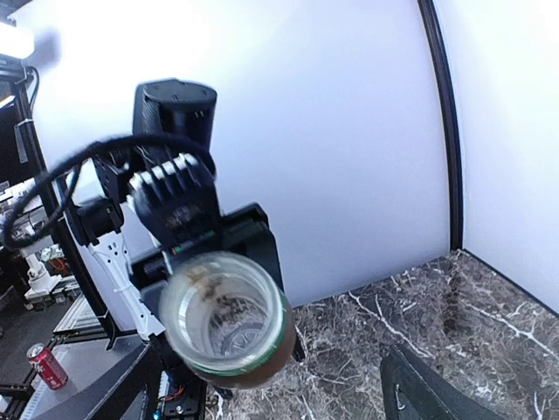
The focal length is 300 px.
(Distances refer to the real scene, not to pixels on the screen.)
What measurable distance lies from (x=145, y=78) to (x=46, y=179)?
556 millimetres

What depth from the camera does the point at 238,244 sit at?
0.183m

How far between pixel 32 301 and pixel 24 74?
3.256ft

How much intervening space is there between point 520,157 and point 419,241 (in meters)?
0.359

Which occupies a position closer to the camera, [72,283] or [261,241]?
[261,241]

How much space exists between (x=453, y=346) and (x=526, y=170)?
38.3cm

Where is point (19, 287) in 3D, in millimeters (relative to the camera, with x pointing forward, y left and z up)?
(2407, 2761, -839)

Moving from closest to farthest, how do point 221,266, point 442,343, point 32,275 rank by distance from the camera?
1. point 221,266
2. point 442,343
3. point 32,275

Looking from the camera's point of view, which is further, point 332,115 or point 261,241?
point 332,115

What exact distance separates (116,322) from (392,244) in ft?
2.565

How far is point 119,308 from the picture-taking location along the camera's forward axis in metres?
0.711

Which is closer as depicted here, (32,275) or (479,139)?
(479,139)

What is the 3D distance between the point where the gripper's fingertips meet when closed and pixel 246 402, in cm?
46.9

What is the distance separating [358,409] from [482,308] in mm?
338

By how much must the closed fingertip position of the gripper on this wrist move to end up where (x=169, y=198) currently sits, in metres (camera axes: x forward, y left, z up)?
(0.027, 0.043, 0.057)

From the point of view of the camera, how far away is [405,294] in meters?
0.626

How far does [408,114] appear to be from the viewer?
2.132ft

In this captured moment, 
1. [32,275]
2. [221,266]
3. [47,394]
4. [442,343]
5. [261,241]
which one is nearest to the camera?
[221,266]

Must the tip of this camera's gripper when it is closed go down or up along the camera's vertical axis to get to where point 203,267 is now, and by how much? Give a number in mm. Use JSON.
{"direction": "up", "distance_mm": 34}

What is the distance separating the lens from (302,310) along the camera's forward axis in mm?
684

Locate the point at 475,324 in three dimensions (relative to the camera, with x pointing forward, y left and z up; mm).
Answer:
(466, -403, -223)

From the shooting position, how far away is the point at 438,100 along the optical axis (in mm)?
650

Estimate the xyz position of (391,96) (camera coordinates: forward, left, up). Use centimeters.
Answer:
(63.3, -28.4, 26.8)

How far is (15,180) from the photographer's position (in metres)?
0.625

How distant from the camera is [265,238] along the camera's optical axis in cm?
18.5

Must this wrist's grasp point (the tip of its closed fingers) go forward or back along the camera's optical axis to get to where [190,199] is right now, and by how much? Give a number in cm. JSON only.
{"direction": "forward", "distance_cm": 3.4}

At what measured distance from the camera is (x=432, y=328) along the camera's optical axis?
50.4 centimetres
